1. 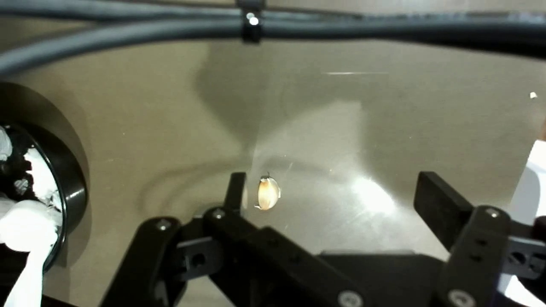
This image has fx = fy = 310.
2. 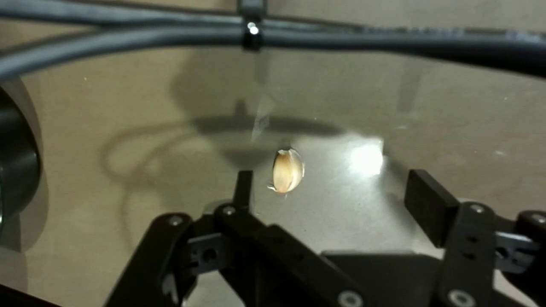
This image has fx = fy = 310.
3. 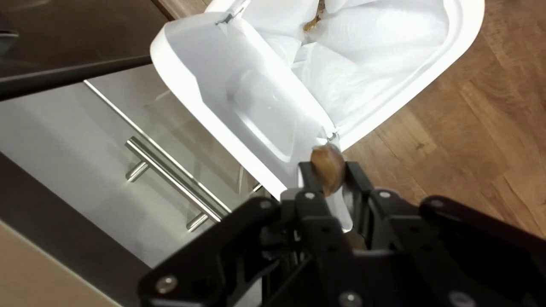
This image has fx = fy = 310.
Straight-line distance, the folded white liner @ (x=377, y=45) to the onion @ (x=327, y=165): 570 millimetres.
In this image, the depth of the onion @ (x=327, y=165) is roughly 171 millimetres.
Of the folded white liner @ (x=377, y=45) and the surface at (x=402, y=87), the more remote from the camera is the folded white liner @ (x=377, y=45).
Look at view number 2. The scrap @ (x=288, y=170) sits 208 millimetres from the camera.
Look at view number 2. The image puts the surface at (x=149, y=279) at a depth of 83 millimetres.
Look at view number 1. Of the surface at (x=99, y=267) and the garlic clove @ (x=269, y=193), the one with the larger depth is the surface at (x=99, y=267).
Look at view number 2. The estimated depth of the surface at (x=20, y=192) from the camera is 230 millimetres.
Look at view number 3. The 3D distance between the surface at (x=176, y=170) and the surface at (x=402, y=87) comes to 367 millimetres.
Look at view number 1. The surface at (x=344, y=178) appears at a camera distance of 282 millimetres.
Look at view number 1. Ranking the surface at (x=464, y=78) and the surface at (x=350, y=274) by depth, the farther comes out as the surface at (x=464, y=78).
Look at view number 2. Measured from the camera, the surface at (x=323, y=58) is 192 millimetres away.
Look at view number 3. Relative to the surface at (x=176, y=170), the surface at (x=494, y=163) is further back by 816 millimetres.
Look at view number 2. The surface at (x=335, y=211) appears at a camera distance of 219 millimetres.
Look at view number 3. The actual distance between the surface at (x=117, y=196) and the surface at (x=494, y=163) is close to 1332 millimetres.
